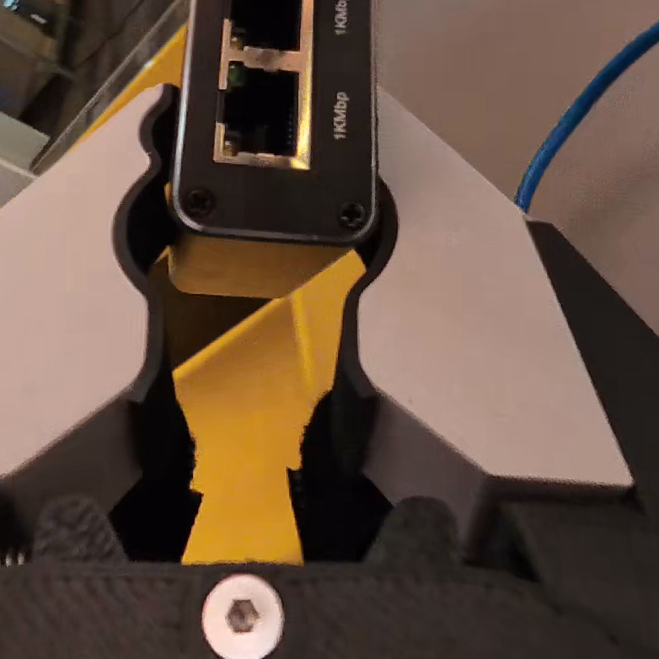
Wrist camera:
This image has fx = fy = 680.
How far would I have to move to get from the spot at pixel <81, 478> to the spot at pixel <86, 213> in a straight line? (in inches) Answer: Best guess: 1.5 inches.
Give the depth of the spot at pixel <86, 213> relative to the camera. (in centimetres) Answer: Approximately 9.2 centimetres.
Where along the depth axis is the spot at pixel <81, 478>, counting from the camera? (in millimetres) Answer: It's about 72 millimetres away.
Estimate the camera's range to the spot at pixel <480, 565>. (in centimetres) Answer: Roughly 7.7 centimetres from the viewpoint.
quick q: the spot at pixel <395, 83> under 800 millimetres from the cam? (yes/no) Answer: yes
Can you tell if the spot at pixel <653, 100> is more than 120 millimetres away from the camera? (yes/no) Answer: yes
